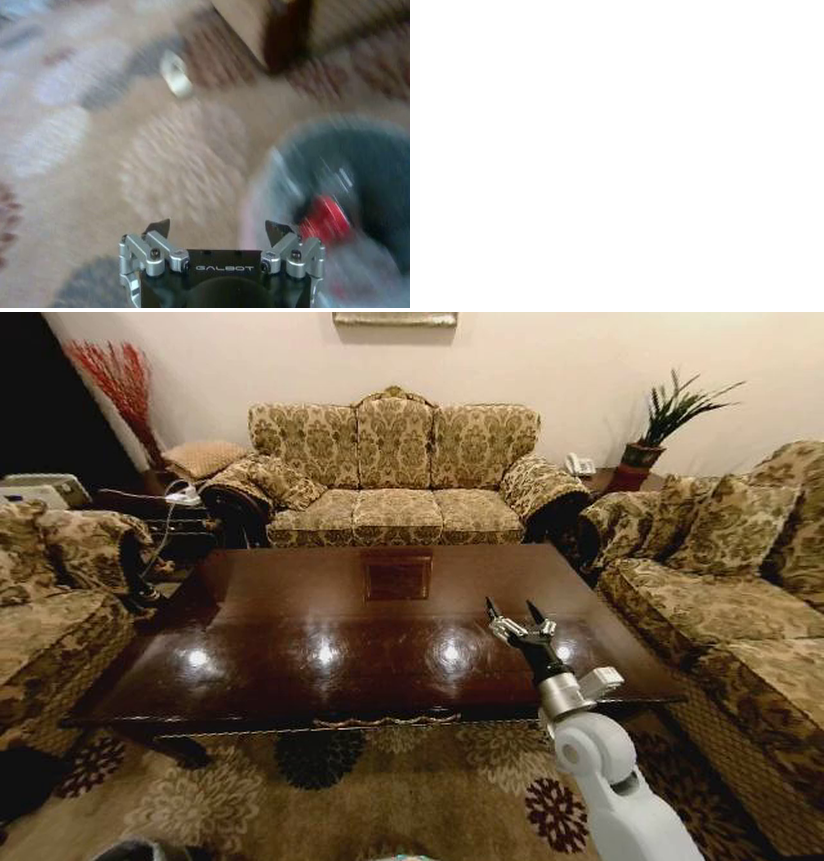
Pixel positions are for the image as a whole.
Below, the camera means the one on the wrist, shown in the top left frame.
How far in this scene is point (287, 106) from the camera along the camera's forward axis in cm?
72.2

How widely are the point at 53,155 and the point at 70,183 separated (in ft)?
0.594

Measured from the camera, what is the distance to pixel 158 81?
980 millimetres

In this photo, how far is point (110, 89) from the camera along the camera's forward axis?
3.361ft

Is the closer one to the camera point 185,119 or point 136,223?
point 136,223

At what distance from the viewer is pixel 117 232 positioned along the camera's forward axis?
0.608m

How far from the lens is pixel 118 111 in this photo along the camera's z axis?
91.7cm

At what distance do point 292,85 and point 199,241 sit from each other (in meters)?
0.548

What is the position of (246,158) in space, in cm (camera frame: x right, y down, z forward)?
(12.7, 1.0, 64.6)

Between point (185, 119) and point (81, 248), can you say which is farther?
point (185, 119)

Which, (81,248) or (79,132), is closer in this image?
(81,248)

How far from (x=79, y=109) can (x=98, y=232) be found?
0.566 meters

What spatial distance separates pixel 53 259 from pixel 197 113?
563 mm

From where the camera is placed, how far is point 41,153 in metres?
0.860

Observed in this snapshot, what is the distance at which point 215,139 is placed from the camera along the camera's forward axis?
712 millimetres

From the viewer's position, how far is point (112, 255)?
0.565m

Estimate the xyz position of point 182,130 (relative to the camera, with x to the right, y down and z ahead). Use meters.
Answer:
(-0.081, -0.066, 0.770)
